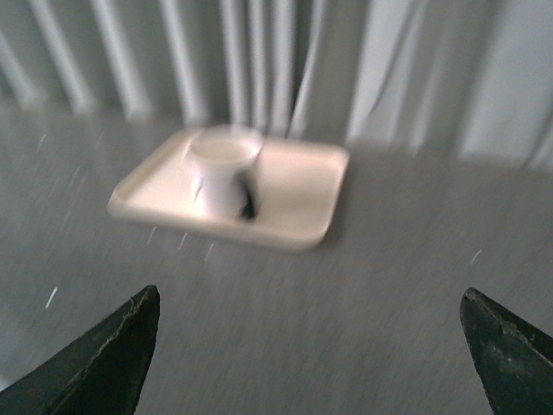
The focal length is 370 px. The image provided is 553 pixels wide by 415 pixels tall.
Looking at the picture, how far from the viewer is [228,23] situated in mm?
569

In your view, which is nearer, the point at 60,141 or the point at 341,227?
the point at 341,227

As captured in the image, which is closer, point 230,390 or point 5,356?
point 230,390

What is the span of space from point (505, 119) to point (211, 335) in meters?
0.513

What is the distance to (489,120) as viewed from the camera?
0.540 meters

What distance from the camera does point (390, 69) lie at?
0.543 meters

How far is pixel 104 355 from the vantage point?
0.235 feet

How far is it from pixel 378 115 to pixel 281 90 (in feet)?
0.534

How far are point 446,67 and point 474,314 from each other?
1.780 ft

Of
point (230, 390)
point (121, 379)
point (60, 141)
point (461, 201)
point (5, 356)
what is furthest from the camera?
point (60, 141)

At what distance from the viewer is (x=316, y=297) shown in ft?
1.111

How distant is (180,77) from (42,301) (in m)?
0.428

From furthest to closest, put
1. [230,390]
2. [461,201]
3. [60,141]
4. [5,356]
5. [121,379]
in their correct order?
1. [60,141]
2. [461,201]
3. [5,356]
4. [230,390]
5. [121,379]

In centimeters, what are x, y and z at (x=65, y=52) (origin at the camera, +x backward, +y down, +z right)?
(-66.6, -28.1, -38.3)

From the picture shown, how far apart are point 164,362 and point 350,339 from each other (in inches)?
6.16

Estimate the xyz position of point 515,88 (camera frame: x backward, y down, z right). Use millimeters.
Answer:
(-514, -170, 342)

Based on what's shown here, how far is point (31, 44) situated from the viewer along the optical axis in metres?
0.689

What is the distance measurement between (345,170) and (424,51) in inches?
8.66

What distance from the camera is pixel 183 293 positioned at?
1.140 feet

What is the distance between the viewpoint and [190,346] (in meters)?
0.307

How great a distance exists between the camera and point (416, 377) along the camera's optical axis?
28.3 centimetres

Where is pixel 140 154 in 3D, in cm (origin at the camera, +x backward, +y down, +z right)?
(-52.6, -7.7, -19.6)

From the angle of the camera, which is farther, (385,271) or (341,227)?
(341,227)
